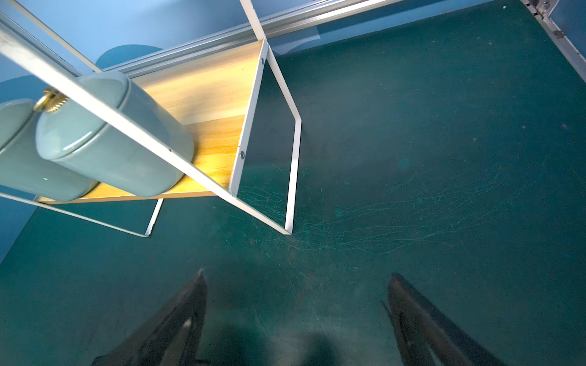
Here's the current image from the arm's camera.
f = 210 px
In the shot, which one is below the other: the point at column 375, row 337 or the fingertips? The point at column 375, row 337.
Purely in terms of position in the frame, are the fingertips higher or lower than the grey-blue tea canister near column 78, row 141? Lower.
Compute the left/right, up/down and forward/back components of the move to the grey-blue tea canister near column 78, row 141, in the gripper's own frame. Left 14.7 centimeters, then up 4.4 centimeters, then forward 7.1 centimeters.
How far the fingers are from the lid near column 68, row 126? 18.2 centimeters.
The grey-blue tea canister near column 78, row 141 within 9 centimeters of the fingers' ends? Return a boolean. False
